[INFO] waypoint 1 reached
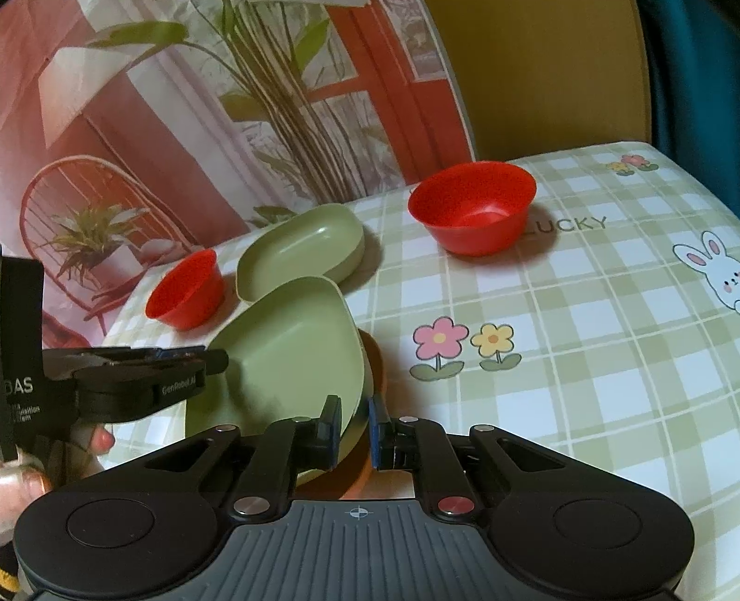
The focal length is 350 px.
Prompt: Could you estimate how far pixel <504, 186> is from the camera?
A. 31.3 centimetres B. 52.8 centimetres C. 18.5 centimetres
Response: A

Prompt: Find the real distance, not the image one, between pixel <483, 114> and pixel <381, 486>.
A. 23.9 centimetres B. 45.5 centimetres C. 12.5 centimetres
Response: B

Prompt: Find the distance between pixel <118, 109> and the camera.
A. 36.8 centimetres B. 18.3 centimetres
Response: A

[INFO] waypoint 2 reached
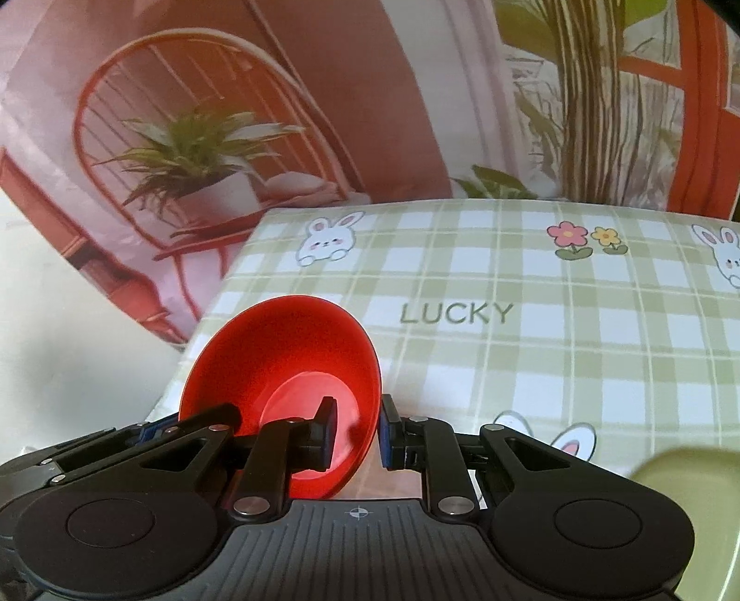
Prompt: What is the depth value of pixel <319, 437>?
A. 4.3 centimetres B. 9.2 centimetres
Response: B

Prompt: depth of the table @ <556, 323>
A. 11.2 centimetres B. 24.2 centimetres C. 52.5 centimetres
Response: B

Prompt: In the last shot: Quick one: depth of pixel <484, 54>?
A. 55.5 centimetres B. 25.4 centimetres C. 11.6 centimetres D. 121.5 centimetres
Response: B

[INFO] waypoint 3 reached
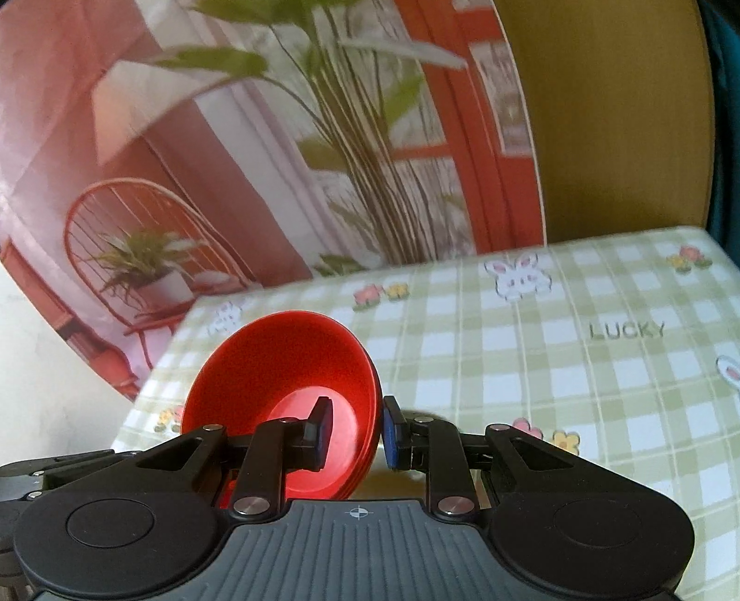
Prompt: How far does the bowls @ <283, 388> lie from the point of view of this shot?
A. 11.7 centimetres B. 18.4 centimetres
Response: B

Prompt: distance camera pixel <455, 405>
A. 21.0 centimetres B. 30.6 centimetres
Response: B

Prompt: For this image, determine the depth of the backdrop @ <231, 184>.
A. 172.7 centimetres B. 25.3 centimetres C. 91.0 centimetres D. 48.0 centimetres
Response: D

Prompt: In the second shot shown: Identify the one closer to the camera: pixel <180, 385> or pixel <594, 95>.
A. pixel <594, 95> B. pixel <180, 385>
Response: A

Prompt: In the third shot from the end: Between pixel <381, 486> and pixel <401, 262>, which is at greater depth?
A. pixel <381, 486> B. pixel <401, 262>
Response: B

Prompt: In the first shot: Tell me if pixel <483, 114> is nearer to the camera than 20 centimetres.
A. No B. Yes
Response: A

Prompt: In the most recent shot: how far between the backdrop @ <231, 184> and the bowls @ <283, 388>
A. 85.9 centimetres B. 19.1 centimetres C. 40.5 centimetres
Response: C

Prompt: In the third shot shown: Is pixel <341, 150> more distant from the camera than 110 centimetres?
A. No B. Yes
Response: A

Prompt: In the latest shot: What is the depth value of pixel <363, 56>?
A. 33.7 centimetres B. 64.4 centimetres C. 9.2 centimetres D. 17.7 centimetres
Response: A

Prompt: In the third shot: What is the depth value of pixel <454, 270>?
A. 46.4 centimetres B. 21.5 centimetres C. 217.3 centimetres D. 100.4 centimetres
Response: A

